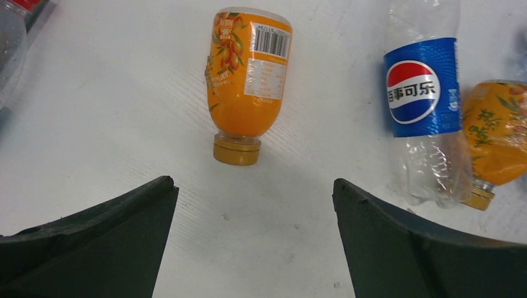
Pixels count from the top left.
Scanning the photo from top to bottom, do you reach the Pepsi bottle at x=430, y=152 before the orange bottle at x=247, y=58?
Answer:
No
Which appears later when sweeping across the photo from left to right, the Pepsi bottle at x=430, y=152 or the orange bottle at x=247, y=58?
Answer:
The Pepsi bottle
Were the photo reflected across its vertical midline, where would the Pepsi bottle at x=430, y=152 end up, left or right?
Answer:
Left
